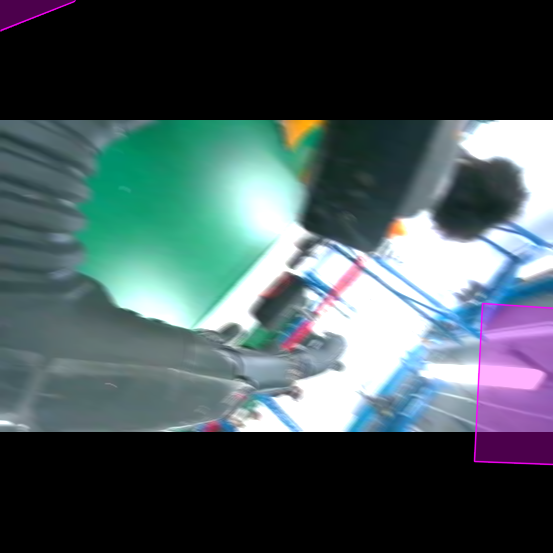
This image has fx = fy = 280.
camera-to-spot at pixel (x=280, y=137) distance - 0.6m
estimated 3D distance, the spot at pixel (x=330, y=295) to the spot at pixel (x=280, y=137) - 2.0m
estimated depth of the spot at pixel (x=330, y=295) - 2.5m
